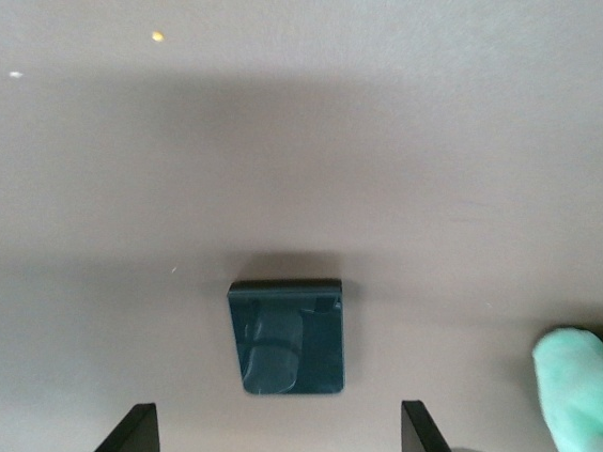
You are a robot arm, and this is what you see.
How much left-right adjustment before the fingers are lined up with the green plush toy located at x=593, y=394 in cm? Tell me briefly.
Answer:
For the green plush toy located at x=593, y=394: 16.3 cm to the right.
from the fingertips, is the phone located at x=288, y=336 under 5 cm away
Reply YES or NO.
Answer:
NO
how far in front of the tool tip is the green plush toy located at x=593, y=394, along the approach
(Unit: cm) Tell me briefly.
Answer:
5.0 cm along the approach axis.
